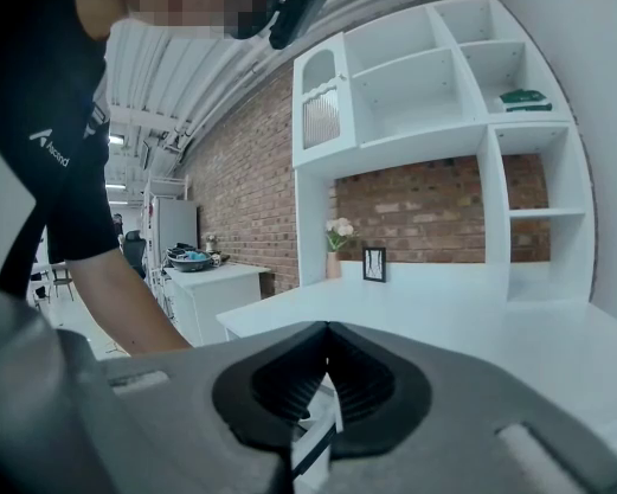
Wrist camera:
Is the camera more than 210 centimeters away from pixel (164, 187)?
Yes
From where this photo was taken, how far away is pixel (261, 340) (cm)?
Approx. 8.5 centimeters
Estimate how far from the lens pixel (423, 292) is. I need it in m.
Approx. 0.575 meters
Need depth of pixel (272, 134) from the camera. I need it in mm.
Approx. 1316 millimeters
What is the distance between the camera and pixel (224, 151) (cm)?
Approx. 188.4 centimeters
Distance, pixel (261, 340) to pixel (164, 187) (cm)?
Approx. 371.1 centimeters
